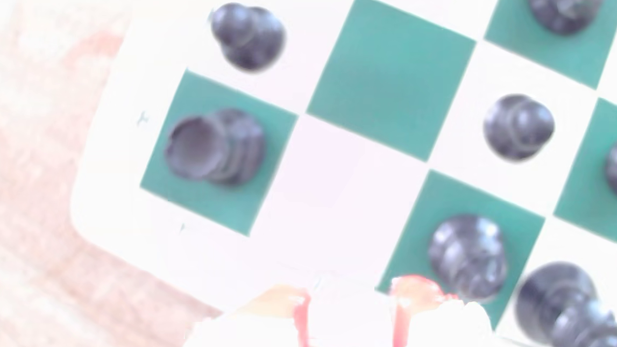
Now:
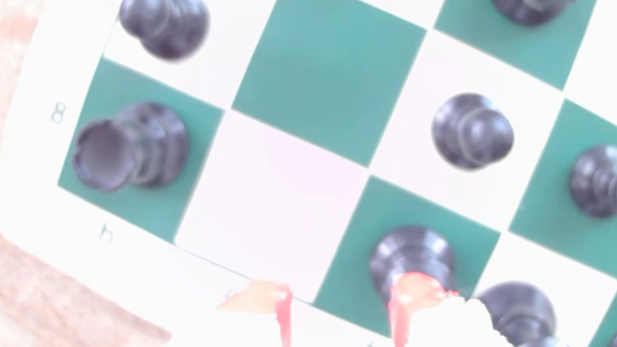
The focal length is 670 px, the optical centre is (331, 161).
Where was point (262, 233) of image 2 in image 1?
[335, 226]
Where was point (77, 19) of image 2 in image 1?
[161, 35]
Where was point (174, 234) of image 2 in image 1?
[249, 227]
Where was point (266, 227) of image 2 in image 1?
[338, 220]
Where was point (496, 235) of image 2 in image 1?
[542, 220]
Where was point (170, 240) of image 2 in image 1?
[246, 232]
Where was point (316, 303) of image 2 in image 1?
[379, 287]
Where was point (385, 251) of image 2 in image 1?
[441, 238]
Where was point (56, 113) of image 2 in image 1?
[141, 120]
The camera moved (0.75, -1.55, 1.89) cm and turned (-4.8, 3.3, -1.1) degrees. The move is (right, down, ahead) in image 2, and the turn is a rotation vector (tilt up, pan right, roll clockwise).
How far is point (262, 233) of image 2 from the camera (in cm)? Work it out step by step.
Same point in image 1: (335, 226)
Lens distortion: small
With the camera's turn undone = (335, 226) rotated by (4.8, -3.3, 1.1) degrees = (296, 169)
Disparity in y = 169 − 233 = -64 px
Pixels from centre = 169 − 161 = 8 px
Depth = (focal length × move down − pixels from centre × move ahead) / disparity = (670 × (-1.55) − 8 × 1.89) / (-64) = (-1038.5 − 15.12) / (-64) = -1053.62 / (-64) = 16.5 cm
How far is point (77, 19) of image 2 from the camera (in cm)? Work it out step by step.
Same point in image 1: (161, 35)
Lens distortion: too large to triangulate
Depth by eye ≈ 15.9 cm
